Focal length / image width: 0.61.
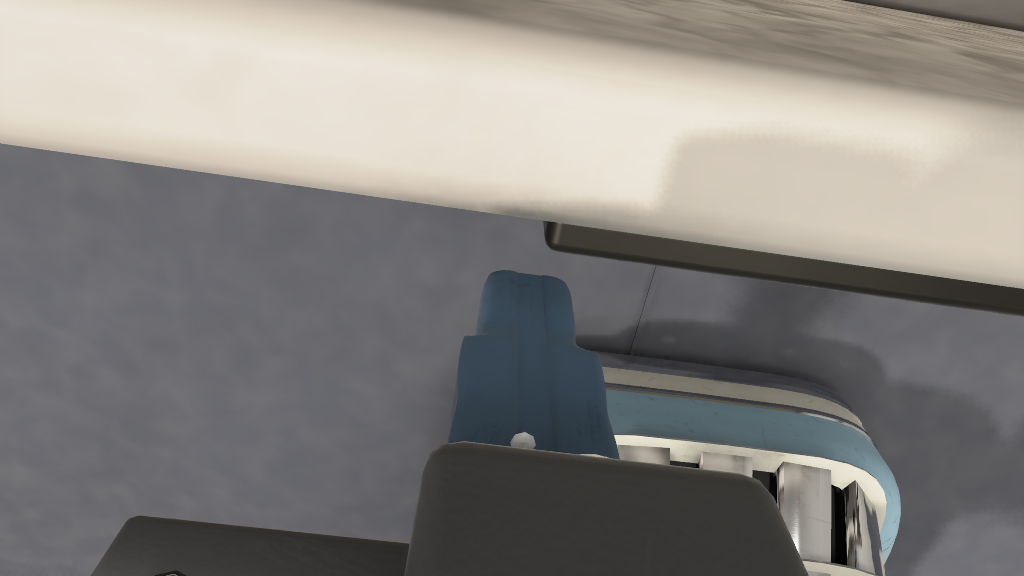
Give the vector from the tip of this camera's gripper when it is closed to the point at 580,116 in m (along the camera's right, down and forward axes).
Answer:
(0.011, -0.041, -0.039)

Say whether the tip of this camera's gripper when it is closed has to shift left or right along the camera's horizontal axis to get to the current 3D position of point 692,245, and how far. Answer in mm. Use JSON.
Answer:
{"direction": "right", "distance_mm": 68}

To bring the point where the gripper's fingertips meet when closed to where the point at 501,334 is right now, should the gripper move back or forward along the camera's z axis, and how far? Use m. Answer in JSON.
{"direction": "back", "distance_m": 0.033}

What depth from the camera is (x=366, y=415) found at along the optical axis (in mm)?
741

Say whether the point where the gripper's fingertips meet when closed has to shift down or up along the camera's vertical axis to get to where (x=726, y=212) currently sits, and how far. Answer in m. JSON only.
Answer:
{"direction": "up", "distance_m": 0.024}

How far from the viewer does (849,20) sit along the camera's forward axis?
0.872 ft

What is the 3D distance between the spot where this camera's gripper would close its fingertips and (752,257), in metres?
0.130

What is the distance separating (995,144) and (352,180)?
12.7 centimetres

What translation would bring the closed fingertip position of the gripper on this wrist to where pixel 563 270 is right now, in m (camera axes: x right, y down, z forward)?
(0.050, -0.026, 0.481)

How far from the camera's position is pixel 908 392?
717 mm

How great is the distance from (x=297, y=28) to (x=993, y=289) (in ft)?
0.903

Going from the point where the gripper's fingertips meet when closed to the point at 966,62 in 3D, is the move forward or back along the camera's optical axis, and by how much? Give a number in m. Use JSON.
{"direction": "forward", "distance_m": 0.027}

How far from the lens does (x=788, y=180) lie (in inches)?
4.95

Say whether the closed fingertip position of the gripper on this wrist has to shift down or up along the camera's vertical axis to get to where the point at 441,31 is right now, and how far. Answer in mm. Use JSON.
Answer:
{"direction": "up", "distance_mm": 55}

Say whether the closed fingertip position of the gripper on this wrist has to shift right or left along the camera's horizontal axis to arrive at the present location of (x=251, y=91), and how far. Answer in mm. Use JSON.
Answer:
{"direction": "left", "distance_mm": 50}

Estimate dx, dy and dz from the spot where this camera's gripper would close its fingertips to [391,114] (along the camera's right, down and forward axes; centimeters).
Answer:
(-2.5, -4.1, -3.9)

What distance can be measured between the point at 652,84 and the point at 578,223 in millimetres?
33

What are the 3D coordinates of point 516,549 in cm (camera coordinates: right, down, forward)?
(0.0, 1.9, 4.6)

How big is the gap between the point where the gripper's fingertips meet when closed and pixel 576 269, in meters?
0.486

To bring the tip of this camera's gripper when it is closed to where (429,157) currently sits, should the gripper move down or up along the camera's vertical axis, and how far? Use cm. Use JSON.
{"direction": "up", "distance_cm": 3.4}
